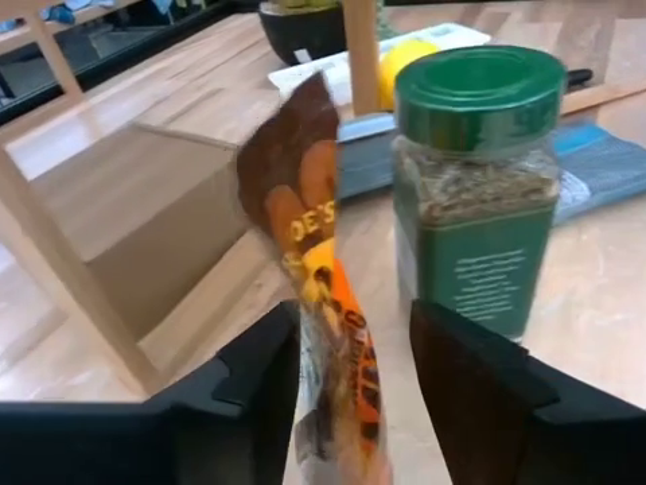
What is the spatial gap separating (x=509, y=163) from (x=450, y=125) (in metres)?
0.022

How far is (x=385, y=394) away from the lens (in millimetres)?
173

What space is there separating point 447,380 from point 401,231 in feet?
0.279

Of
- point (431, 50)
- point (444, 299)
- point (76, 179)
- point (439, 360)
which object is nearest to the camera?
point (439, 360)

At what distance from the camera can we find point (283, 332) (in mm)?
83

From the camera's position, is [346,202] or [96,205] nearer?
[96,205]

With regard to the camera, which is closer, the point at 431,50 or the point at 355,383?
the point at 355,383

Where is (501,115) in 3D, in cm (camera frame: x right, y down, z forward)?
(4.5, -3.2, 11.1)

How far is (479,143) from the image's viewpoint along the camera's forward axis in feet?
0.380

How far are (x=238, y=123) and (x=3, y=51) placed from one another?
97.3cm

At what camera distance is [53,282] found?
0.139 metres

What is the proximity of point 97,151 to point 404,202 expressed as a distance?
0.691 ft

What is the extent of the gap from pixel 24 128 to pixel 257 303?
1.354ft

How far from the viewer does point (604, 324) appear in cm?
18.3

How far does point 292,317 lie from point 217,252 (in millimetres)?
147

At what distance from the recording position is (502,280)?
14.6cm

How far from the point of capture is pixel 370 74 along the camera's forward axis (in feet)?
1.012

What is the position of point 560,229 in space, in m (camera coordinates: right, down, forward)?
(0.122, -0.007, 0.227)

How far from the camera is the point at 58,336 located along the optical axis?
21.9 centimetres

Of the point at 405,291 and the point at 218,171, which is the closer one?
the point at 405,291

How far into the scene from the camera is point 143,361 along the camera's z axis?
0.175 metres

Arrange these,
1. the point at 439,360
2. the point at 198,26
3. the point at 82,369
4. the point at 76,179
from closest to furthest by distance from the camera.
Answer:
1. the point at 439,360
2. the point at 82,369
3. the point at 76,179
4. the point at 198,26

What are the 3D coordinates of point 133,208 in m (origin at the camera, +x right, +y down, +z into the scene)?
(-0.092, -0.017, 0.208)
